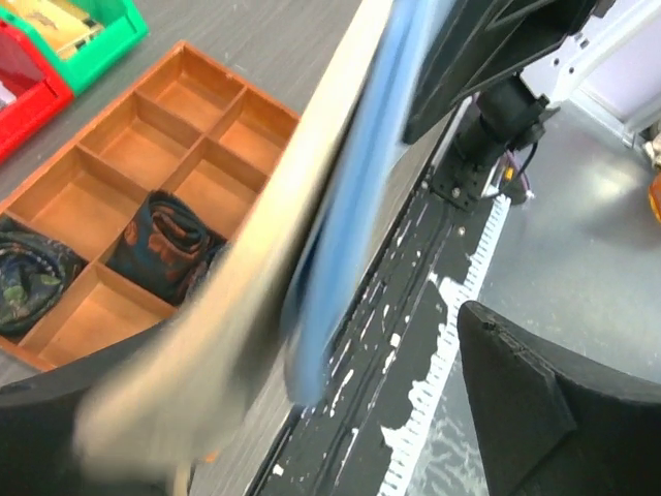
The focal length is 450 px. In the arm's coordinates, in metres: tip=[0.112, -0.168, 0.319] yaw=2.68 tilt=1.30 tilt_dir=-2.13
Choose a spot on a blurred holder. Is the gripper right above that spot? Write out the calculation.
Blurred holder: pixel (343, 207)
Going straight down, the gripper lands at: (234, 395)
Error right in the image ≈ -0.022 m, after correcting for the viewing angle (in raw pixels, the point is right of the landing spot)
Error up in the image ≈ -0.002 m
Image right, in the arm's axes = (cos(yaw), sin(yaw)) = (cos(2.68), sin(2.68)) = (-0.895, 0.445)
Image up, in the arm's axes = (-sin(yaw), cos(yaw)) = (-0.445, -0.895)
Move = error right × image right + error up × image up = -0.022 × (-0.895, 0.445) + (-0.002) × (-0.445, -0.895) = (0.021, -0.008) m
Goal = tip + move = (0.112, -0.168) + (0.021, -0.008) = (0.133, -0.176) m
Distance to move = √(0.021² + (-0.008)²) = 0.022 m
Lined up (within 0.02 m)? 0.022 ≥ 0.02, so no
